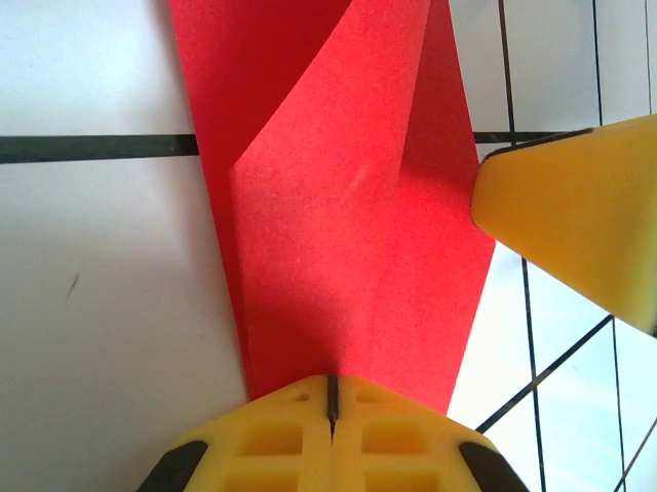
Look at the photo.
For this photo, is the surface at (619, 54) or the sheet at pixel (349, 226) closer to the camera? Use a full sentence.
Comparing how far the surface at (619, 54) and the sheet at pixel (349, 226) are from the camera, the nearer is the sheet at pixel (349, 226).

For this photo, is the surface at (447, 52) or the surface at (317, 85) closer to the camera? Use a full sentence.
Comparing how far the surface at (447, 52) and the surface at (317, 85) are from the camera, the nearer is the surface at (317, 85).

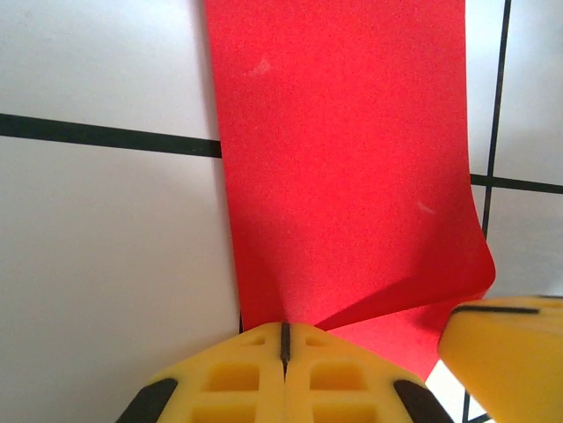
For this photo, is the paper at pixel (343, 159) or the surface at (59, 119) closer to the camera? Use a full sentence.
Comparing how far the paper at pixel (343, 159) and the surface at (59, 119) are from the camera, the nearer is the surface at (59, 119).

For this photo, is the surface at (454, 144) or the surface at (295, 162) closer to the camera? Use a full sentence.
Comparing how far the surface at (454, 144) and the surface at (295, 162) are from the camera, the nearer is the surface at (295, 162).

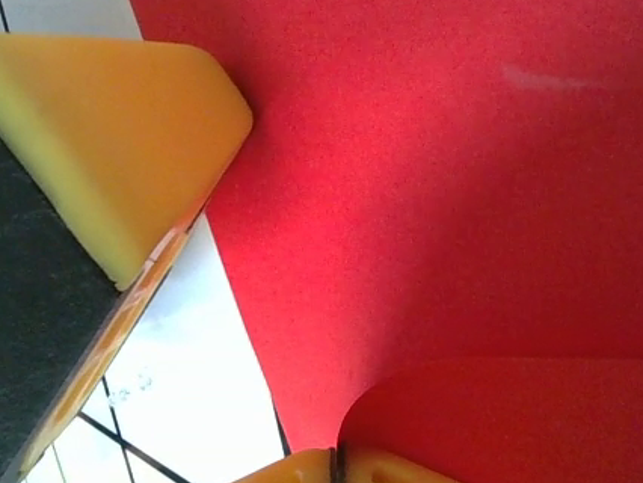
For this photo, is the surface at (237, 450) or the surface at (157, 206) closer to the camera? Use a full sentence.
Comparing how far the surface at (237, 450) and the surface at (157, 206) are from the camera, the nearer is the surface at (157, 206).

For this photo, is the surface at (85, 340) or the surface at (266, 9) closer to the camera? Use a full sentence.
Comparing how far the surface at (85, 340) and the surface at (266, 9) are from the camera, the nearer is the surface at (85, 340).

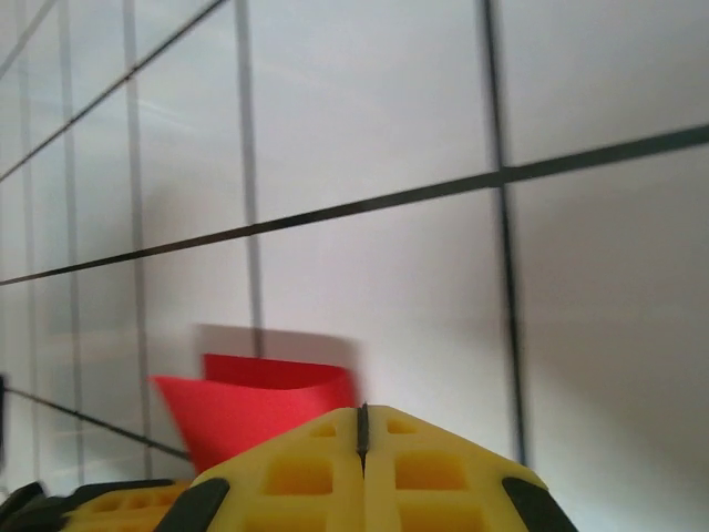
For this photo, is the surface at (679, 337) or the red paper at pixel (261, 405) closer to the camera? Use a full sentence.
Comparing how far the surface at (679, 337) and the red paper at pixel (261, 405) are from the camera, the nearer is the surface at (679, 337).

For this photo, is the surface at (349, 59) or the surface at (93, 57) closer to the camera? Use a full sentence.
Comparing how far the surface at (349, 59) and the surface at (93, 57) are from the camera, the nearer is the surface at (349, 59).

